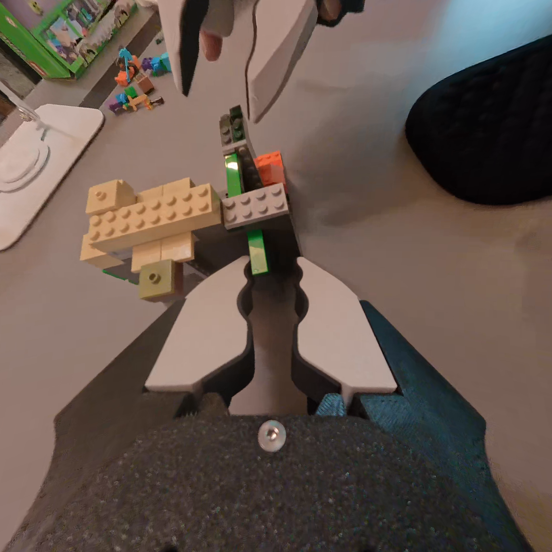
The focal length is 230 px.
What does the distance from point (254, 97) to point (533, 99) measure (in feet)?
0.678

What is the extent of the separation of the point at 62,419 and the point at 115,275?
122 millimetres

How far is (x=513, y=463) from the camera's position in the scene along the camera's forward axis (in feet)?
0.406

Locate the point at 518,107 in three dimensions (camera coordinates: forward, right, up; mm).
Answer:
(170, 178, 124)

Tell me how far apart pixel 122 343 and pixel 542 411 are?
29.0cm

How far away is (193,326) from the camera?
8.0cm

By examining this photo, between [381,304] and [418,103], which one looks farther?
[418,103]

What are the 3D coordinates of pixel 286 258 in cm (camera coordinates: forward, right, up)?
(16.0, 0.7, 1.2)

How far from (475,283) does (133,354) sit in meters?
0.199

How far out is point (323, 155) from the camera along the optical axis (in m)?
0.220

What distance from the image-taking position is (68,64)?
355 mm

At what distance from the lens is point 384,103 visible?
223 millimetres

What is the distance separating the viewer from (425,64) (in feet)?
0.748

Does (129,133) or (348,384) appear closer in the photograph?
(348,384)

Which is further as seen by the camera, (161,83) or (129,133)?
(161,83)

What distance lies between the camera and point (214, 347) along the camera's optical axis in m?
0.073

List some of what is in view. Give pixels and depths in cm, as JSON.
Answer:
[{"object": "green set box", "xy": [53, 38], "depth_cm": 33.9}, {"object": "grey studded plate", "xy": [257, 206], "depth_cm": 11.3}]

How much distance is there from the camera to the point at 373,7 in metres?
0.273
